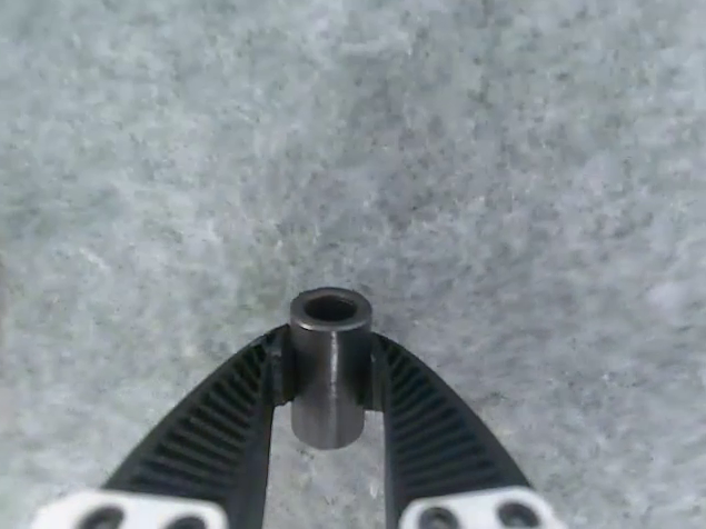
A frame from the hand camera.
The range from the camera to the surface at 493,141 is 123 mm.
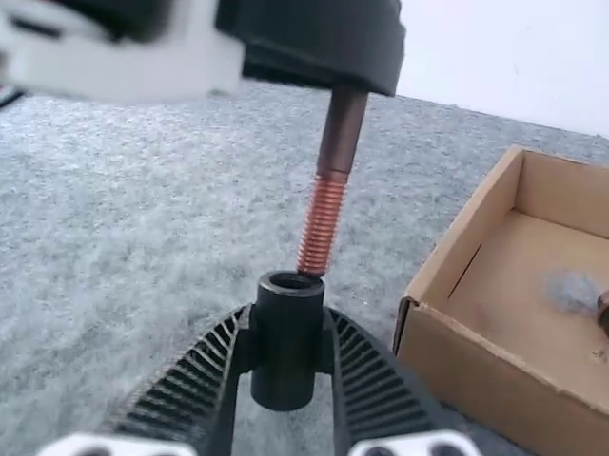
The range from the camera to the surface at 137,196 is 280 mm.
